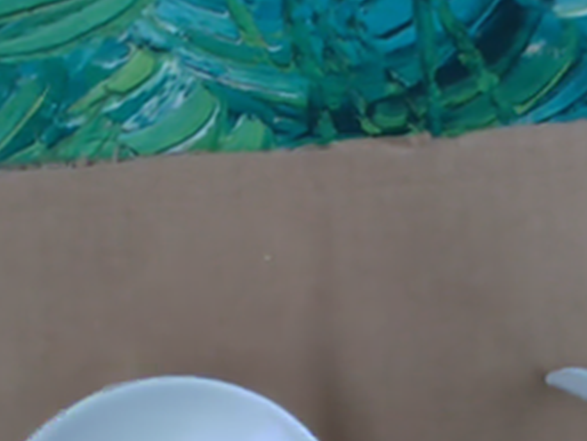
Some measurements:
- Quick one: depth of the spot at pixel 256,305?
- Around 11.3 inches.
- Compute the norm of the vector from the spot at pixel 295,412 to the spot at pixel 256,305.
- Somewhere around 1.3 inches.
- From where this photo was taken, how far away is the spot at pixel 277,163?
- 11.4 inches.
- Depth of the spot at pixel 174,316 from the viewer?
- I'd estimate 11.3 inches.
- Depth to the spot at pixel 533,220, please.
- 11.4 inches.
- For this image, determine the depth of the spot at pixel 499,129.
- It's about 11.5 inches away.
- Check whether the distance from the camera to the spot at pixel 295,412 exceeds 7.2 inches. Return a boolean.
- true
- Between the spot at pixel 236,1 and the spot at pixel 277,163, how far is it?
- It's about 1.9 inches.
